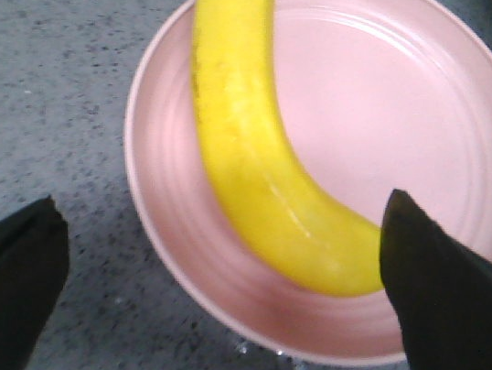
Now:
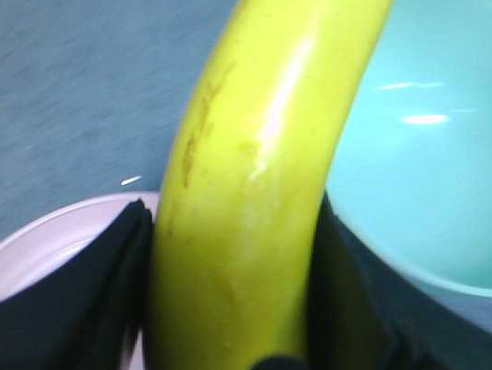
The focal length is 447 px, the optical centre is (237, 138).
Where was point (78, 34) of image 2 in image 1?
out of view
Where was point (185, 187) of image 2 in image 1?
moved
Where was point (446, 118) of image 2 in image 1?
out of view
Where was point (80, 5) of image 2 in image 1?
out of view
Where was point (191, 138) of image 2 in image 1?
moved
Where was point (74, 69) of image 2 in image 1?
out of view
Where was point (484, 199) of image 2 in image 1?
out of view
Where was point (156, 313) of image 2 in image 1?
on the gripper
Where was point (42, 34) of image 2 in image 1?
out of view
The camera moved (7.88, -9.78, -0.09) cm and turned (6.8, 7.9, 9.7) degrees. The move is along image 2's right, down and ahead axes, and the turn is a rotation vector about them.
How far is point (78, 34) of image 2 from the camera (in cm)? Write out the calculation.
In image 1: out of view, so can't triangulate
Depth ~ 34.9 cm
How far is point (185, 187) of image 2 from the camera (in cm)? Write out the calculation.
In image 1: it moved, so can't triangulate
Depth ~ 9.9 cm
